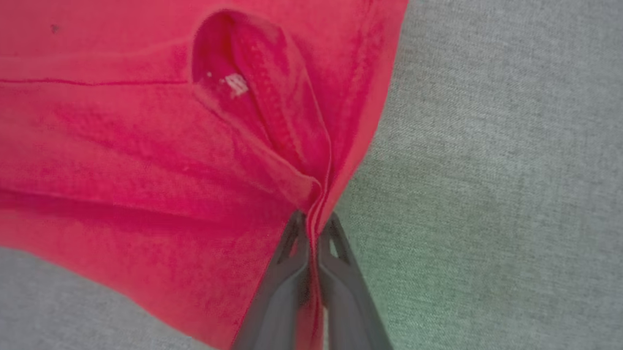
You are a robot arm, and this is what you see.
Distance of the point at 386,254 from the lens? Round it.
Approximately 12 cm.
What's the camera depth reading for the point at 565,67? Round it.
Approximately 13 cm.
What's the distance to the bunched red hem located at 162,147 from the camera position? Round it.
Approximately 13 cm.
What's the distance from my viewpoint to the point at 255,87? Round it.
Approximately 13 cm.
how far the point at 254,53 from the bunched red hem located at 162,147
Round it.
Approximately 6 cm.
